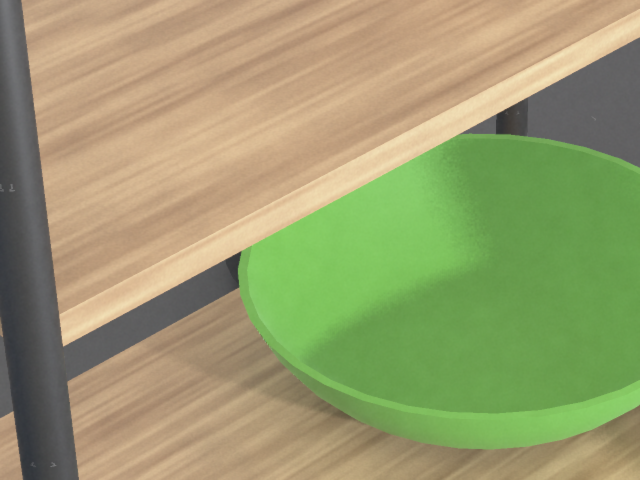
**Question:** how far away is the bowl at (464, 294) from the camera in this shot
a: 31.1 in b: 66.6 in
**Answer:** a

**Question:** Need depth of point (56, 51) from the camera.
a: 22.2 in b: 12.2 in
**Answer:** a

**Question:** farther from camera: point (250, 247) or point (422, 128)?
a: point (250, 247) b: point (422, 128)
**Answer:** a

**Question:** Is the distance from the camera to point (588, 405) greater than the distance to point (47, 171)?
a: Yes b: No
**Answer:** a

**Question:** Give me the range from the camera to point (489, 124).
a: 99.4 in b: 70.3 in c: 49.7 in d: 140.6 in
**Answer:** c

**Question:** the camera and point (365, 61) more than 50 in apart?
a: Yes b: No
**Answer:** b

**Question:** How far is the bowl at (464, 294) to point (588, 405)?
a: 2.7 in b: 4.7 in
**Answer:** b

